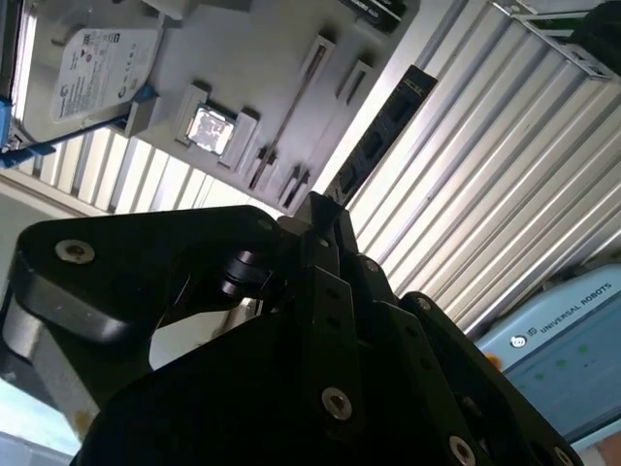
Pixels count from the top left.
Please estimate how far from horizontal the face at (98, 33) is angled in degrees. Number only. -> 85
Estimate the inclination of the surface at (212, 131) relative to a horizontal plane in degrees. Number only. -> 3
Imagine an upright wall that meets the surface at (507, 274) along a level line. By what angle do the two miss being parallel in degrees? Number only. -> 90
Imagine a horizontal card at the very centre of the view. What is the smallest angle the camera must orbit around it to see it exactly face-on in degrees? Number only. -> 29
